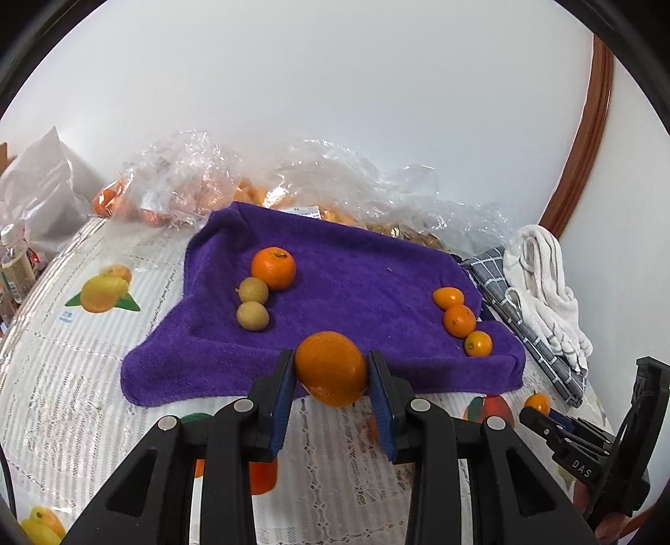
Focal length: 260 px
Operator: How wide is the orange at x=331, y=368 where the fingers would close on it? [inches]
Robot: Around 1.1 inches across.
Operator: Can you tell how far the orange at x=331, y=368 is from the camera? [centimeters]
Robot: Roughly 10.1 centimeters from the viewpoint.
